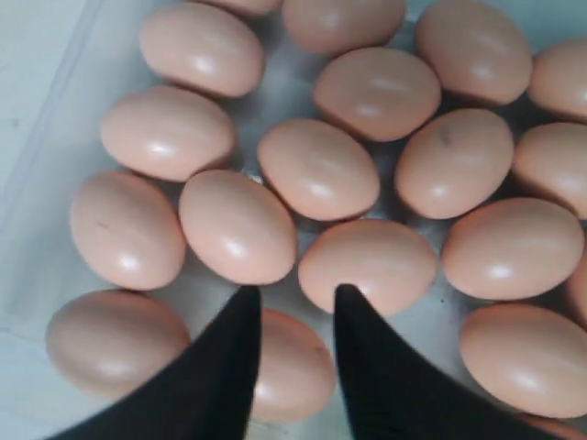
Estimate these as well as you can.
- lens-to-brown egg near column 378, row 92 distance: 19.3 cm
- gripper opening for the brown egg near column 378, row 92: 4.9 cm
